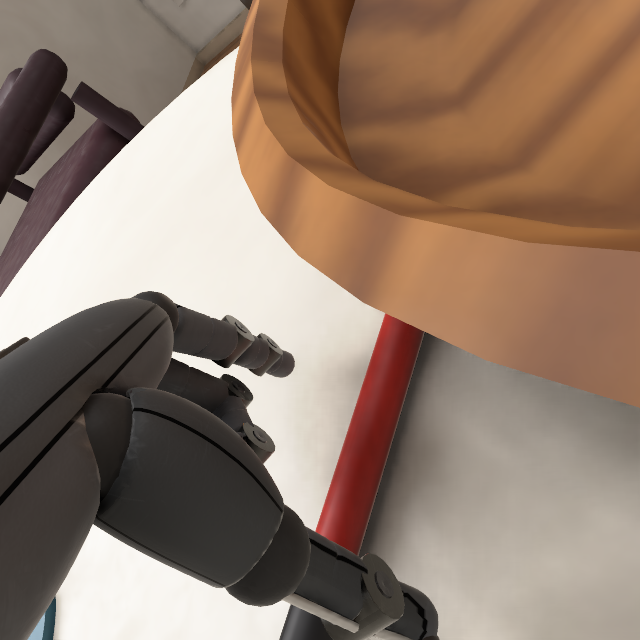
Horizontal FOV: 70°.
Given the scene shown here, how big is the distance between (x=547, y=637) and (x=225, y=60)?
540mm

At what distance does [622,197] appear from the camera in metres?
0.120

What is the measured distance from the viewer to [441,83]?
185mm

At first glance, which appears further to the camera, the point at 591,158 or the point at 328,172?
the point at 591,158

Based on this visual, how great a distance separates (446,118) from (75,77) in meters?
3.111

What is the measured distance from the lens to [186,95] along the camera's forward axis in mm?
536

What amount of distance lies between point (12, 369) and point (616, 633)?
137mm

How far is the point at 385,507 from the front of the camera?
155 mm

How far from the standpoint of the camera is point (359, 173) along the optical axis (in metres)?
0.099

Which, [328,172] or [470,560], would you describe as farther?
[470,560]

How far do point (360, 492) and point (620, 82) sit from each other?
0.150 metres

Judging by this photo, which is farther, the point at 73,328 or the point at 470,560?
the point at 470,560

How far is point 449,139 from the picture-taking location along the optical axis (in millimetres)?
163

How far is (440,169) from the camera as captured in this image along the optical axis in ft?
0.495

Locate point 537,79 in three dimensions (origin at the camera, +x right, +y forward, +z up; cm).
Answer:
(7.5, 15.7, 8.3)

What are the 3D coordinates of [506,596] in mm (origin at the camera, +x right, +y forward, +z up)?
(50, 121, -74)

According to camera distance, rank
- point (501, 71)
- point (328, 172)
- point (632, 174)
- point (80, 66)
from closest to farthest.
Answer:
point (328, 172) < point (632, 174) < point (501, 71) < point (80, 66)

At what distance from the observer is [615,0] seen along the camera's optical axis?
15.0 cm

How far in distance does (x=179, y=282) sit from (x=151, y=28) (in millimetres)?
3422

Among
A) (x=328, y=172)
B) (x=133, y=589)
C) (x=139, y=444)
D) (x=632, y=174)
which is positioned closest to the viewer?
(x=139, y=444)

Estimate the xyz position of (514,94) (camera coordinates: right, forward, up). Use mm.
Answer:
(69, 161, 80)

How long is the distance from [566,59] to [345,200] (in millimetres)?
122

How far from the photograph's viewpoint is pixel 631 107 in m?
0.130
